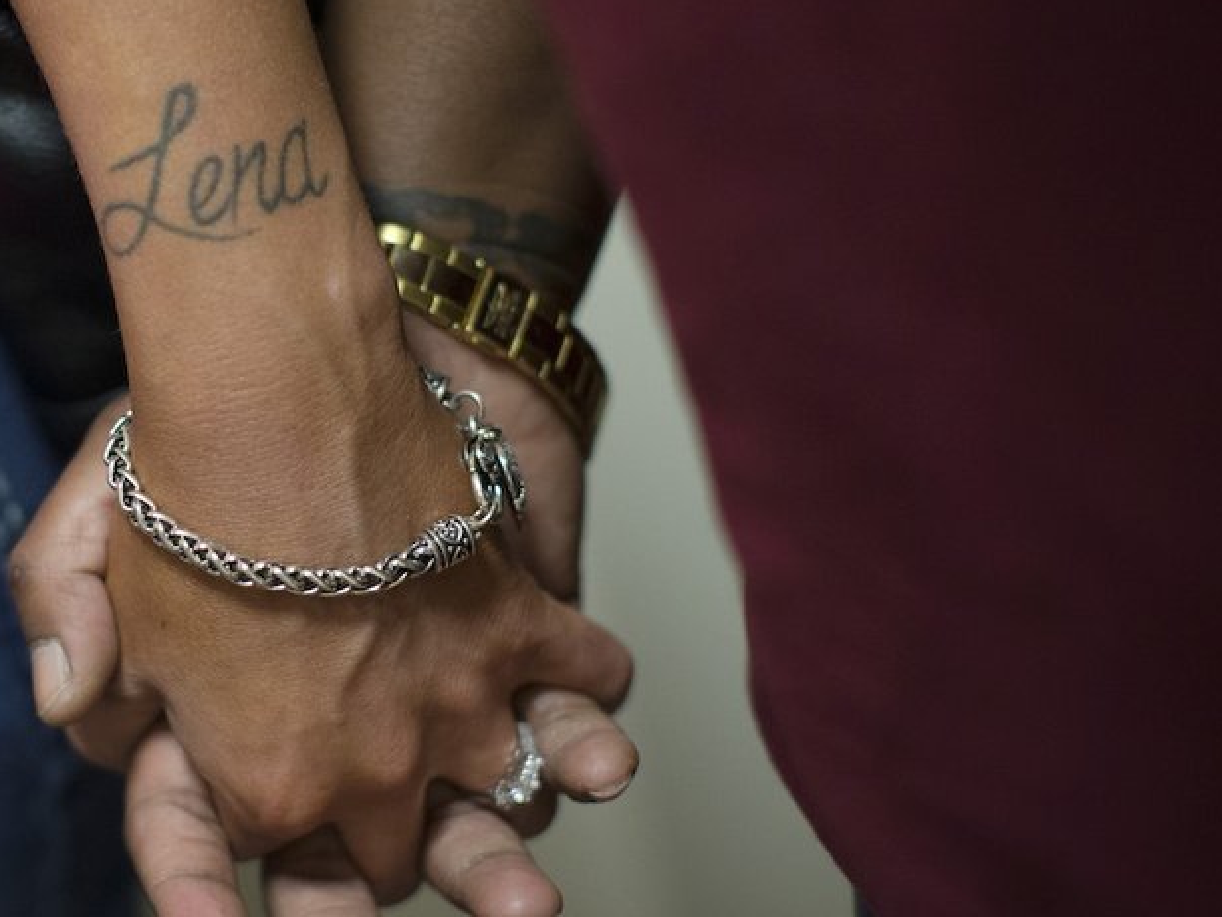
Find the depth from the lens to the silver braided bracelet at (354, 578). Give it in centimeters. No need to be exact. 45 centimeters
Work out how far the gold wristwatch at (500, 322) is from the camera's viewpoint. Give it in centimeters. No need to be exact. 49 centimeters
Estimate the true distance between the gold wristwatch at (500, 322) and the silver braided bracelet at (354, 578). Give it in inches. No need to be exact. 3 inches
